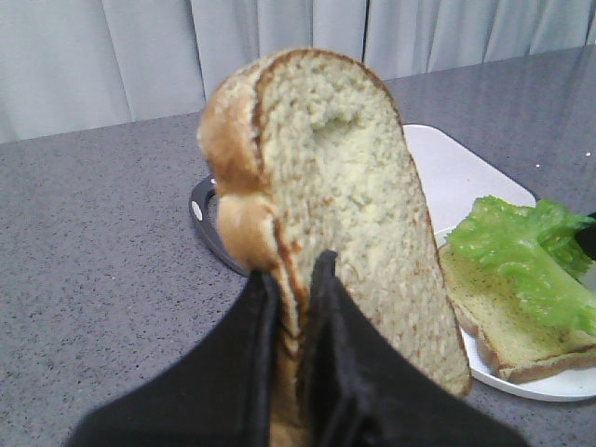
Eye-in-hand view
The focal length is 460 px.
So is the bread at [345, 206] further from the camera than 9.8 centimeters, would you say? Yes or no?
Yes.
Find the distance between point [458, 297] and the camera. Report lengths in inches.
Approximately 14.2 inches.
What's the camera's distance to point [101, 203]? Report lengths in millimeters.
523 millimeters from the camera.
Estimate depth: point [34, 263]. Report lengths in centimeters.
Around 44.3 centimeters.
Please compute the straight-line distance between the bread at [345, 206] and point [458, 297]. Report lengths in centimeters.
25.4 centimeters
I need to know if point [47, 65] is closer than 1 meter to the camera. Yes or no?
Yes.
